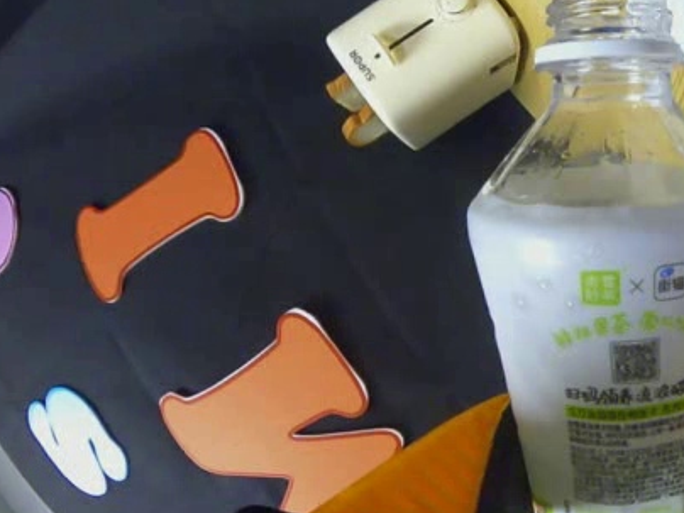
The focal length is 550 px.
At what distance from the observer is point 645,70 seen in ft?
0.257

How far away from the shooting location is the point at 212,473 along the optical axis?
0.669 m

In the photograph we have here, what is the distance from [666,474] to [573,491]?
20 mm

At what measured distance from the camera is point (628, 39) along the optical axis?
0.251ft

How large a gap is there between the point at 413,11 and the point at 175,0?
17.42 inches

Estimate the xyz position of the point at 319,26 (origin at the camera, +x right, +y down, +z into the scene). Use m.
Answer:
(-0.059, -0.354, 0.717)

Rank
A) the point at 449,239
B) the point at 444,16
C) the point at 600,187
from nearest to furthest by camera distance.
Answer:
the point at 600,187
the point at 444,16
the point at 449,239

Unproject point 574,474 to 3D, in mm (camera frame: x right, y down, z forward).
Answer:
(42, 53, 97)

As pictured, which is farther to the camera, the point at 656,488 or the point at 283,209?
the point at 283,209

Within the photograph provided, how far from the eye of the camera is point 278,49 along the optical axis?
724mm

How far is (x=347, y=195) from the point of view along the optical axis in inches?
27.59

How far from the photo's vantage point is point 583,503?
0.325 ft

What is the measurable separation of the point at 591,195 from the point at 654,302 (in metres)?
0.022

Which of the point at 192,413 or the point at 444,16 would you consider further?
the point at 192,413

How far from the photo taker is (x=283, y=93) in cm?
72.6

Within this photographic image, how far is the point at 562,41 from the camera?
0.083 metres

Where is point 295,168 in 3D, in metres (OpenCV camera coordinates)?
(-0.066, -0.127, 0.726)

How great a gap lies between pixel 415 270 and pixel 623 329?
566 millimetres

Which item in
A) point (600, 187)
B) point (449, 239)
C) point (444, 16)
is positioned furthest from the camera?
point (449, 239)

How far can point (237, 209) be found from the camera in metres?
0.731

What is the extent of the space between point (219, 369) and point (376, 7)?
20.37 inches

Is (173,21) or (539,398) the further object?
(173,21)
